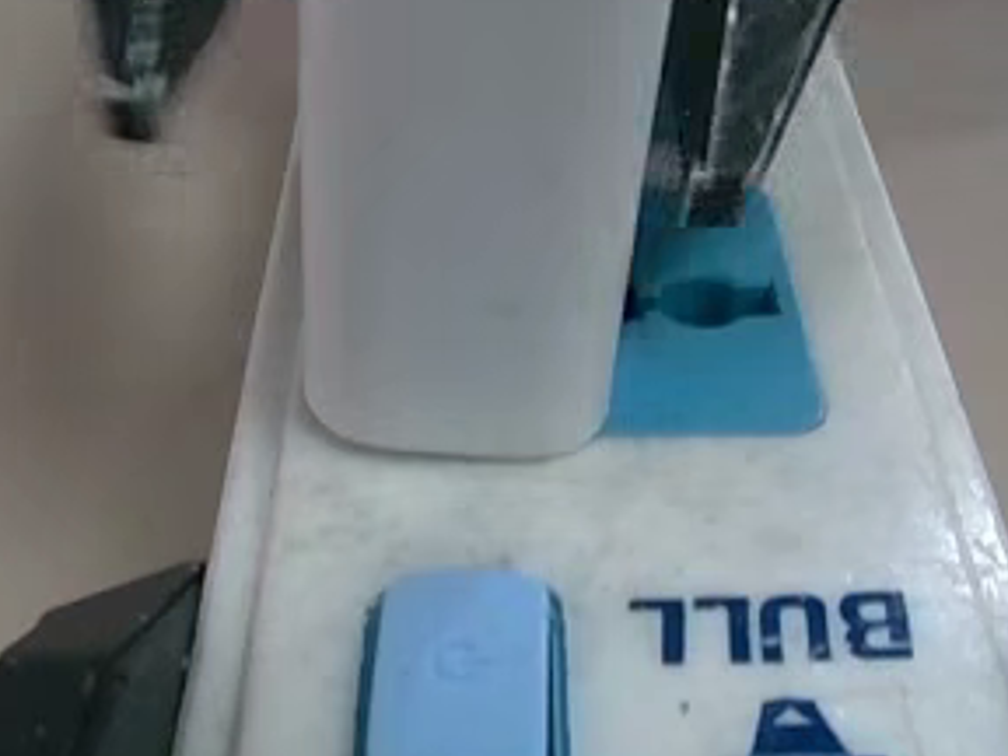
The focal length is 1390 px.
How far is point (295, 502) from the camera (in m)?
0.102
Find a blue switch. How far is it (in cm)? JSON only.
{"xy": [456, 705], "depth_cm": 8.5}
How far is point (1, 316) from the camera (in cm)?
15.3
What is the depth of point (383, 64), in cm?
8.3
